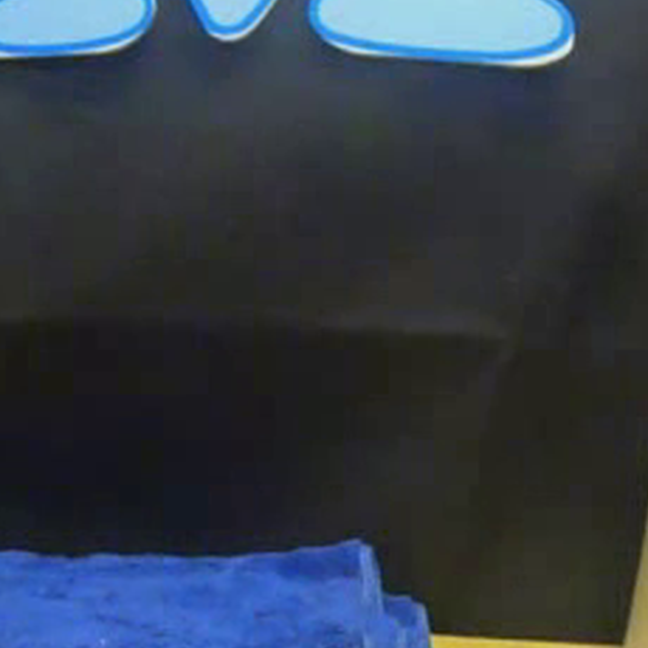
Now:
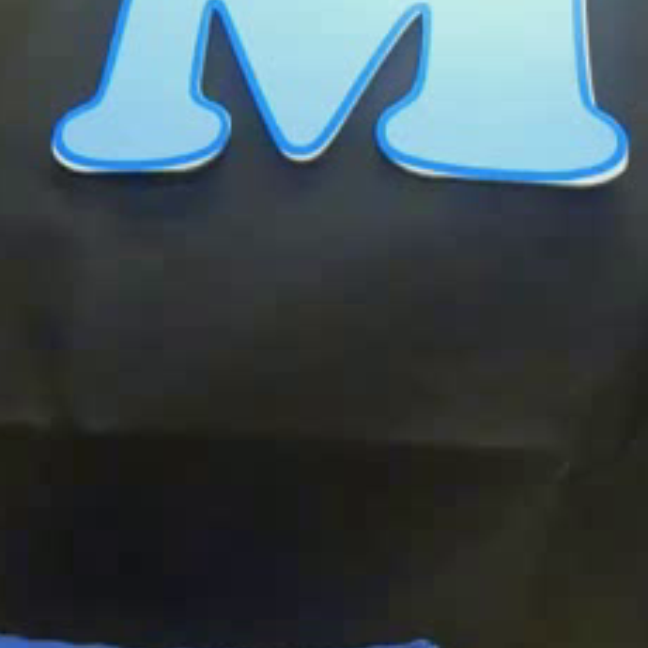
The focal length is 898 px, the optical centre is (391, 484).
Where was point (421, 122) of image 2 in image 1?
[356, 2]
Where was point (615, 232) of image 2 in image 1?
[558, 119]
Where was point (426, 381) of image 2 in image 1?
[356, 269]
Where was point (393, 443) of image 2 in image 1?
[320, 334]
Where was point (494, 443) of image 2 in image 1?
[428, 334]
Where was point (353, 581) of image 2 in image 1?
[279, 482]
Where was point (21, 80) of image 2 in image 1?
out of view
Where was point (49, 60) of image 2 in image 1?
out of view
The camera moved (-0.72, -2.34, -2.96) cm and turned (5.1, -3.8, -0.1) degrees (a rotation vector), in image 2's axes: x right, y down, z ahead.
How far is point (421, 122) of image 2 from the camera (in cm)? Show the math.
Same point in image 1: (356, 2)
Lens distortion: too large to triangulate
Depth ≈ 50.2 cm
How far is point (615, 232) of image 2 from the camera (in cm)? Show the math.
Same point in image 1: (558, 119)
Lens distortion: too large to triangulate
Depth ≈ 51.2 cm
